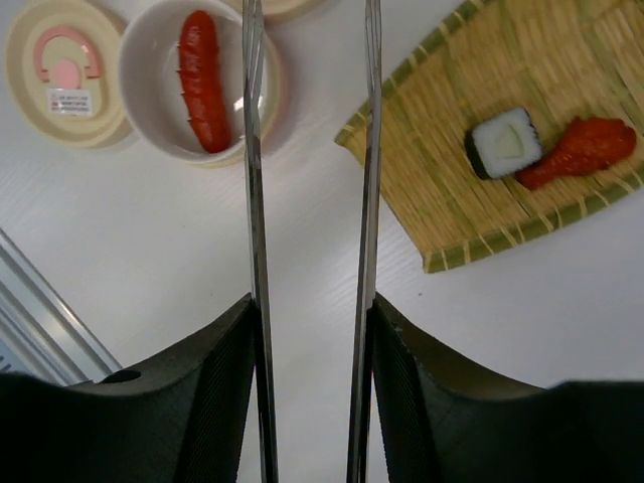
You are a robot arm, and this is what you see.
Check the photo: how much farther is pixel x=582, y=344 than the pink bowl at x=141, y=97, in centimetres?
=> 4.6 centimeters
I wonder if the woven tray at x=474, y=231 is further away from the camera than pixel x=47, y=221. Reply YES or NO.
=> NO
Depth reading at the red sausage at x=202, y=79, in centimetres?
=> 27.4 centimeters
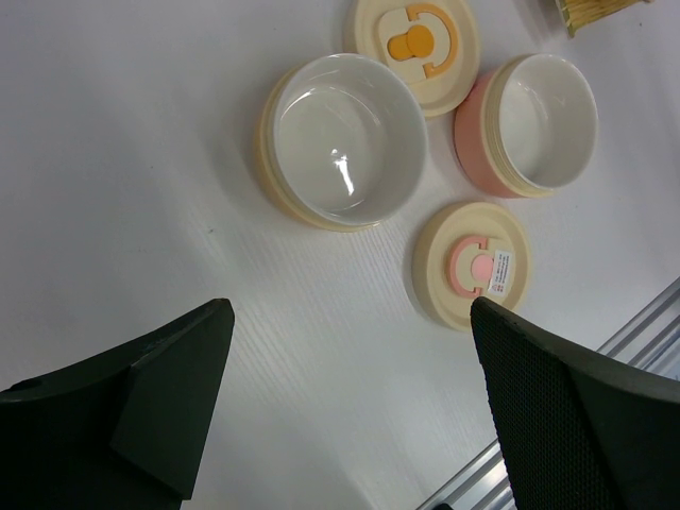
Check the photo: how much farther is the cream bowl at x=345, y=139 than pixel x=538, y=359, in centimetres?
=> 21.4 centimeters
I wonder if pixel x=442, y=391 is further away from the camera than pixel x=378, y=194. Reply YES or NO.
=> YES
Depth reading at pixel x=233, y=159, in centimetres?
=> 28.7 centimeters
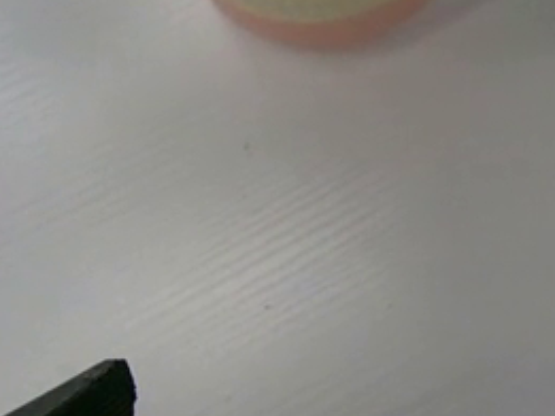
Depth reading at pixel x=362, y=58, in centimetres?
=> 35.0 centimeters
